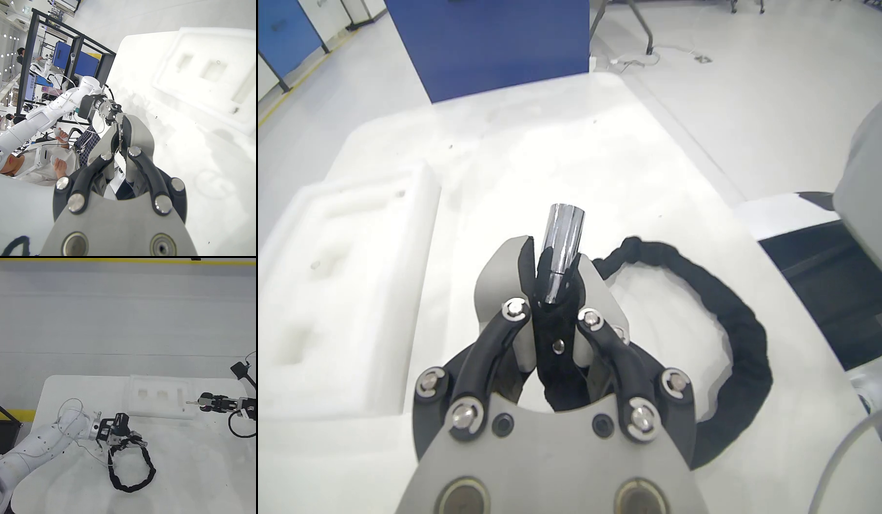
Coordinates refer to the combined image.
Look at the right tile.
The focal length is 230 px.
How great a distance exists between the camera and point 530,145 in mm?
385

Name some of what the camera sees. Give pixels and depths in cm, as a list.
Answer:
- lock (564,228): 11.5 cm

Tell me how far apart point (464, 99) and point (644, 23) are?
7.673ft

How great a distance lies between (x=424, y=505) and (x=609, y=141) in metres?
0.42

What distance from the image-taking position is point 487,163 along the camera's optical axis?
36.9 cm

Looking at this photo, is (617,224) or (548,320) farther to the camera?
(617,224)

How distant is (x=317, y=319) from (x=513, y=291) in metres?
0.25

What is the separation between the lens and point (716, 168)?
118.7 cm

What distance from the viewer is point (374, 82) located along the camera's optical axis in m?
2.23

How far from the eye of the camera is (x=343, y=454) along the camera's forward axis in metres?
0.17

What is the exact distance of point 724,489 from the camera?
14.6 centimetres

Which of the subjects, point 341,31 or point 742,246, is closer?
point 742,246

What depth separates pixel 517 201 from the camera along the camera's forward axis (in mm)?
318

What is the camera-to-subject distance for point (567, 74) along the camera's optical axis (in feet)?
1.75

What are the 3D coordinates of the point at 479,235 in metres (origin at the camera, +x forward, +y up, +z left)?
(0.291, 0.033, 0.097)

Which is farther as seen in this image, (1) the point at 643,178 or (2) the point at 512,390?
(1) the point at 643,178

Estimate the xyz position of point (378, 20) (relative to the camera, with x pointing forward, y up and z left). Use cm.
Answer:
(394.7, 463.8, 341.8)

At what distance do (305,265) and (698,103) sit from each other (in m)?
2.09
